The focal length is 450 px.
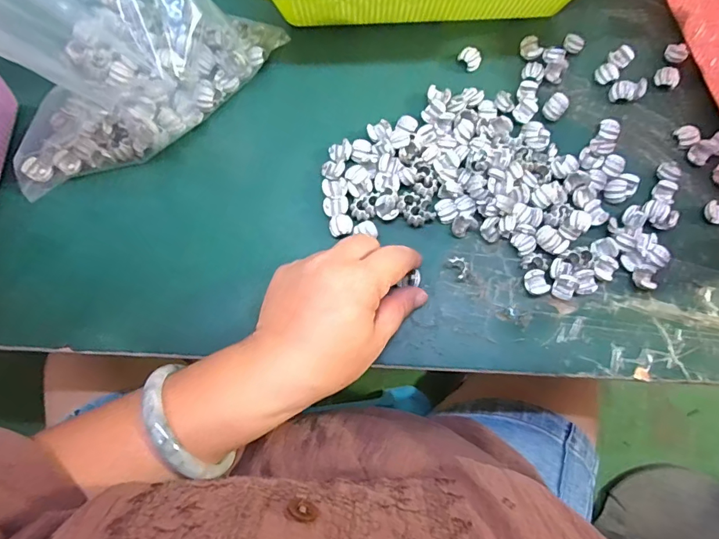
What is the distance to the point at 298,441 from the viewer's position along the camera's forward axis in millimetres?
277

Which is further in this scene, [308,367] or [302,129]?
[302,129]

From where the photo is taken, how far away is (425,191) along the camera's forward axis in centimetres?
31.3

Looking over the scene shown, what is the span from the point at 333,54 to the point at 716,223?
0.308 metres

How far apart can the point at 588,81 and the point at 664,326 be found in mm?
192

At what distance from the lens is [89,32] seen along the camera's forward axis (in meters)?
0.326

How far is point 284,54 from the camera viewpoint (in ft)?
1.164

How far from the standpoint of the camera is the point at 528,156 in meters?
0.316

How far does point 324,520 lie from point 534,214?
0.230 m

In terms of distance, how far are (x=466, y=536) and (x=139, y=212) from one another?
0.291 metres

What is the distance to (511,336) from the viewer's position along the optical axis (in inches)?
11.86

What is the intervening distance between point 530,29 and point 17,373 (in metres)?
0.648

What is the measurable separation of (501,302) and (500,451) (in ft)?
0.497

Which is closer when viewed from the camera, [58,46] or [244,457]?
[244,457]

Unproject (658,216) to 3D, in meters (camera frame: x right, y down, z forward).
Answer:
(0.209, -0.037, 0.305)

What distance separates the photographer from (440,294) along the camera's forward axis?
307mm

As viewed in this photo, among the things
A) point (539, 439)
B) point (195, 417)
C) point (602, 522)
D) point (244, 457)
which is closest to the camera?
point (195, 417)

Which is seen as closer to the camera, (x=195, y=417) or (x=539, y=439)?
(x=195, y=417)

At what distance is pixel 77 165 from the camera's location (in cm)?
32.8

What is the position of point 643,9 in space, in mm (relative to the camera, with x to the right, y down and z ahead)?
(230, -210, 355)

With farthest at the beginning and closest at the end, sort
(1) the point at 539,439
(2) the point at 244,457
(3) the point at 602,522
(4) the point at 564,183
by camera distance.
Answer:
(3) the point at 602,522 > (1) the point at 539,439 > (4) the point at 564,183 > (2) the point at 244,457

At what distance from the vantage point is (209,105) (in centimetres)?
33.8

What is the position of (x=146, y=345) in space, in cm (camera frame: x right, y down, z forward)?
(-14.0, 5.1, 30.4)
